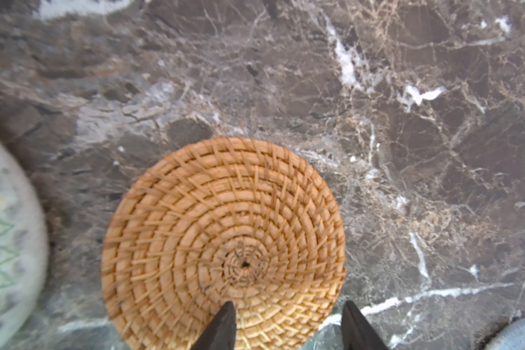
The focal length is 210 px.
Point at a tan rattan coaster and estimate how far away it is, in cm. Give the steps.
Position in the image: (221, 251)
Opposite edges: (103, 246), (345, 268)
Span in the image = √((345 - 103)² + (268 - 246)²) = 243 px
True span ≈ 10.1 cm
Depth = focal length · true span / span in the image = 210 · 10.1 / 243 = 8.7 cm
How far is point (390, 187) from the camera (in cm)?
11.9
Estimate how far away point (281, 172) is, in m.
0.093
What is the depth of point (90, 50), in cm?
7.6
